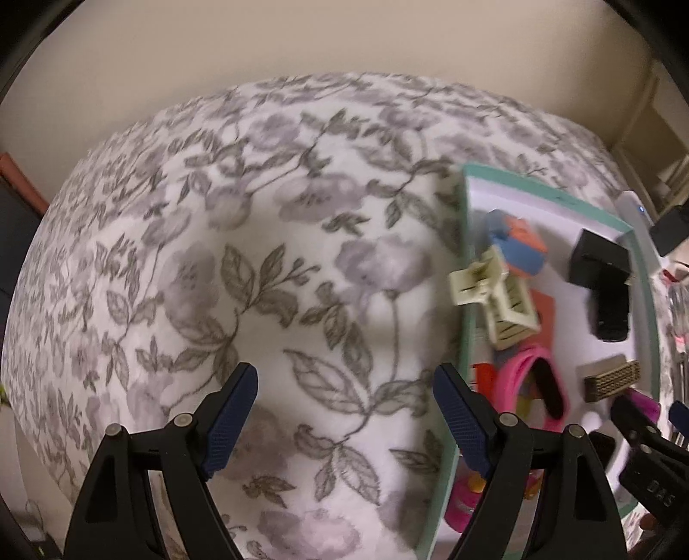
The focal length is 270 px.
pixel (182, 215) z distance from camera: 21.8cm.
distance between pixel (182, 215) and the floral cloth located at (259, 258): 11.1cm.
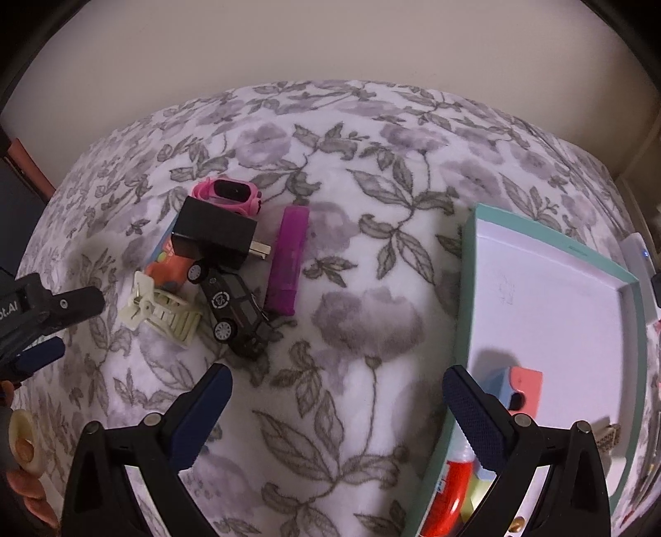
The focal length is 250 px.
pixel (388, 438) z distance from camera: 12.7cm.
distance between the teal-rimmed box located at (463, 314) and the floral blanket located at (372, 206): 10.3cm.
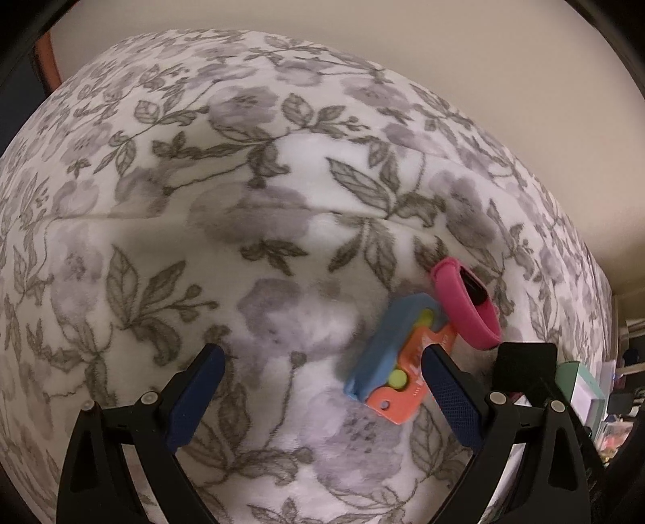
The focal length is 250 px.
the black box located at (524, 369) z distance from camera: 9.9cm.
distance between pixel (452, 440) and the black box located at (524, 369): 7.1cm.
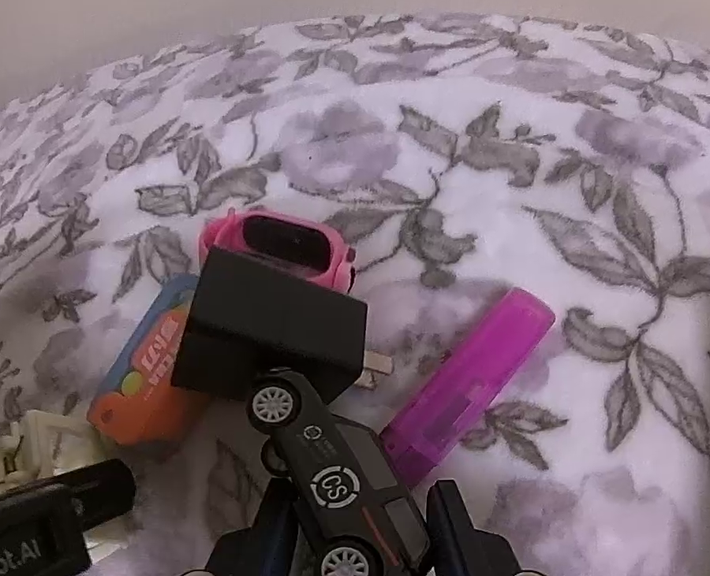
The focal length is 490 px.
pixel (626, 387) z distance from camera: 14.0cm.
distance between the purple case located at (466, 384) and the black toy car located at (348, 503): 6.2cm.
